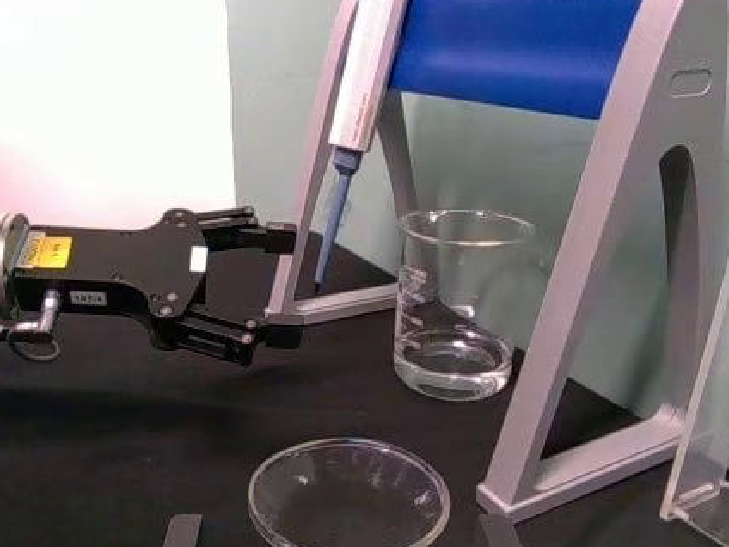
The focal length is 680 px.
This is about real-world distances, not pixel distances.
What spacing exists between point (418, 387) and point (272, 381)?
0.11 meters

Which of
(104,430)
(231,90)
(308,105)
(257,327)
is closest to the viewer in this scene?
(257,327)

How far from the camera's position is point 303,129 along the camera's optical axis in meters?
0.86

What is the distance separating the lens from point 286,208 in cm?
94.5

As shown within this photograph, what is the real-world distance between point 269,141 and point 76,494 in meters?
0.67

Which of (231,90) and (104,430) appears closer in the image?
(104,430)

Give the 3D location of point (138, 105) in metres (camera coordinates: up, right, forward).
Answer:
(0.251, -0.338, 1.004)

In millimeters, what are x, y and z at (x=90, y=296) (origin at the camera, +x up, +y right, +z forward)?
(-12, -140, 336)

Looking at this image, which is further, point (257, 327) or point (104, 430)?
point (104, 430)

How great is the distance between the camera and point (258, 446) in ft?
1.35

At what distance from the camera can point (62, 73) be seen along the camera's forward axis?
0.95 meters

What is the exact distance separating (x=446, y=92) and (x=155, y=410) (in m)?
0.28

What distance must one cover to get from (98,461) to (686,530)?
1.082 ft

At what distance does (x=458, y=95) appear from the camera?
16.71 inches

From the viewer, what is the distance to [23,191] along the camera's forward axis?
0.98 metres

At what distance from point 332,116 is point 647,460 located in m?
0.32

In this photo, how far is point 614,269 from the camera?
477mm

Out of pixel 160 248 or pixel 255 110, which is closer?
pixel 160 248

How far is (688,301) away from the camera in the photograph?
1.280ft

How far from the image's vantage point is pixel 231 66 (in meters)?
1.03

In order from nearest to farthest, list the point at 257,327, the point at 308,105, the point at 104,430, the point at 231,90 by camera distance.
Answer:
1. the point at 257,327
2. the point at 104,430
3. the point at 308,105
4. the point at 231,90

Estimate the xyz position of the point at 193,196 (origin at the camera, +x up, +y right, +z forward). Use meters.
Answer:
(0.123, -0.277, 1.087)

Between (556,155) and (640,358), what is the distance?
0.515 feet
